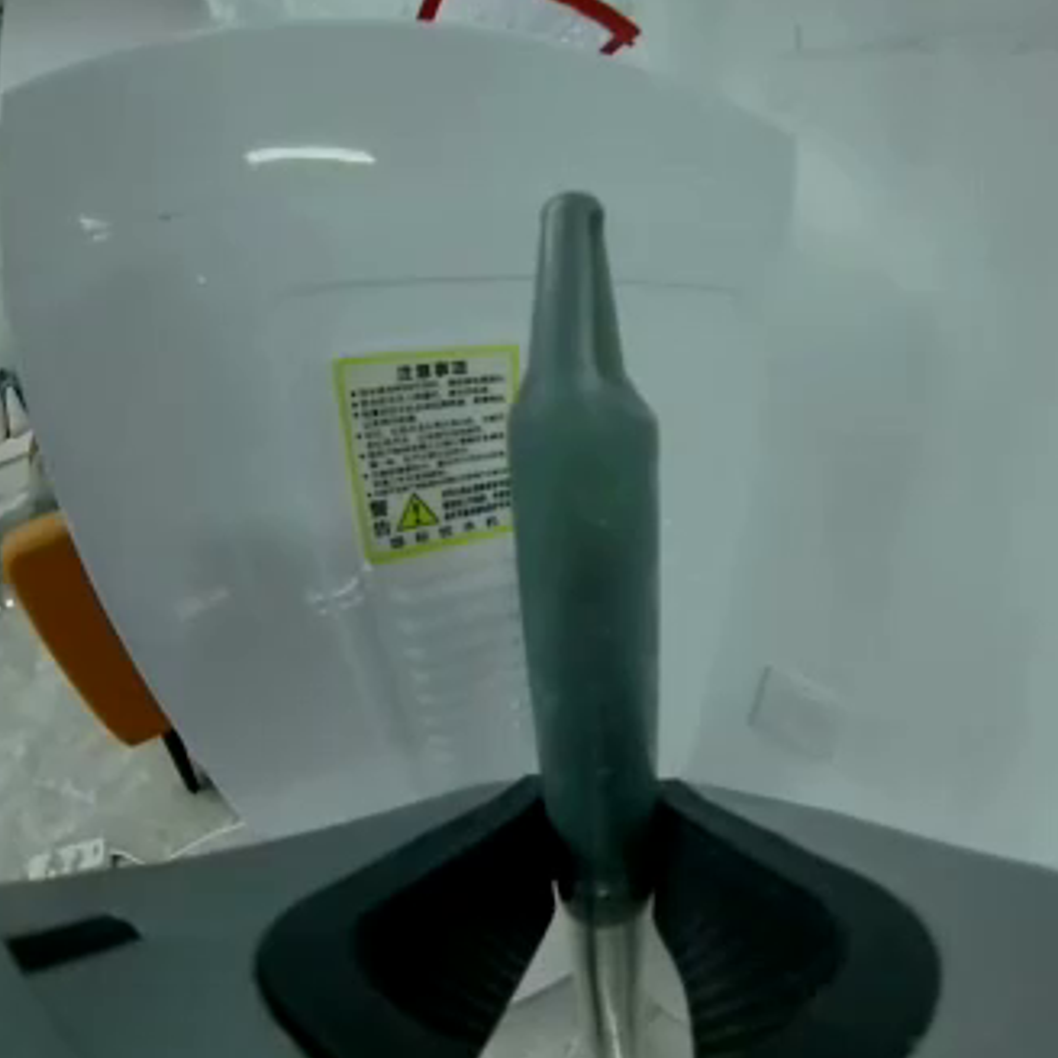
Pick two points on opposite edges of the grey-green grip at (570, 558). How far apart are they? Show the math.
Real size ≈ 2.2 cm
Edge pixels: (517, 558), (659, 558)
Size in the image = 659 - 517 = 142 px
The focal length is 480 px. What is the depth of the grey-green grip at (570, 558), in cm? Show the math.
Depth = focal length × real size / size in the image = 480 × 2.2 / 142 = 7.4 cm
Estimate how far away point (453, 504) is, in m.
0.166
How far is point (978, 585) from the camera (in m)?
0.311
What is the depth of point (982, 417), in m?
0.273
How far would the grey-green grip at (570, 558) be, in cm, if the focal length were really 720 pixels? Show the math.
Depth = focal length × real size / size in the image = 720 × 2.2 / 142 = 11.2 cm
